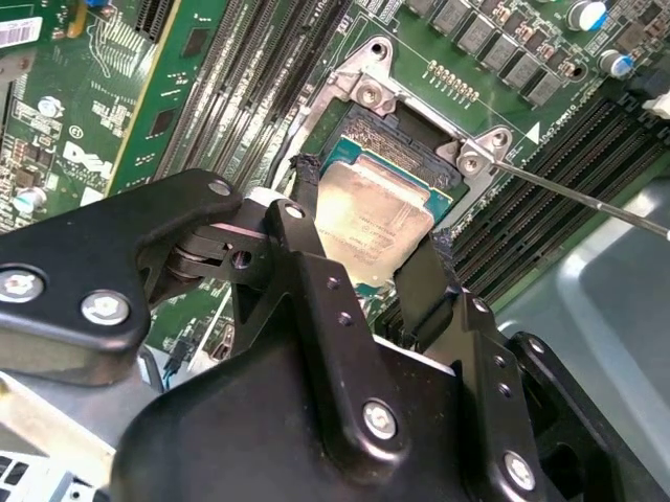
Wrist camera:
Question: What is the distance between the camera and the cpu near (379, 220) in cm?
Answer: 14.4

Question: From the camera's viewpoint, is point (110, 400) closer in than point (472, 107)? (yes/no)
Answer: Yes.

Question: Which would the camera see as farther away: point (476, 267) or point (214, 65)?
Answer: point (476, 267)

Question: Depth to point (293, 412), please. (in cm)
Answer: 6.3

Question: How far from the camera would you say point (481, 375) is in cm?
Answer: 8.5

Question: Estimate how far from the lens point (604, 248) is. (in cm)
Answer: 17.4

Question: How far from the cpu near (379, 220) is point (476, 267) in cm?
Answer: 6.7

